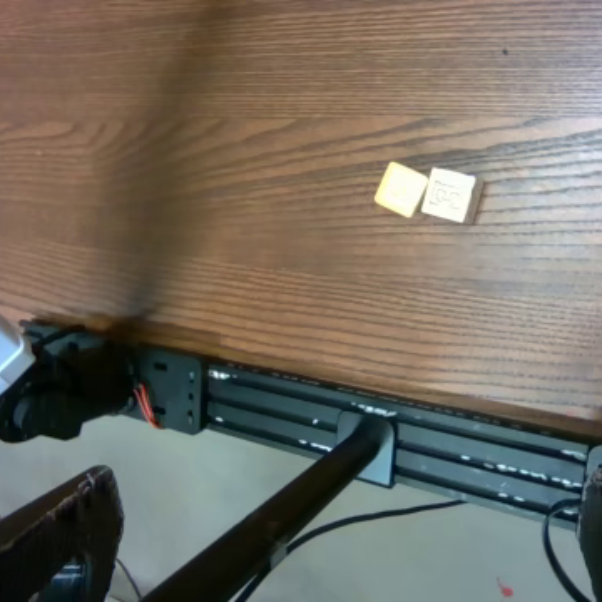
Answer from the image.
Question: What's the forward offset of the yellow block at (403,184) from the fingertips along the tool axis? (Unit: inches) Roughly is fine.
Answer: 12 in.

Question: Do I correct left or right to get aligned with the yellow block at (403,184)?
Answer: Right.

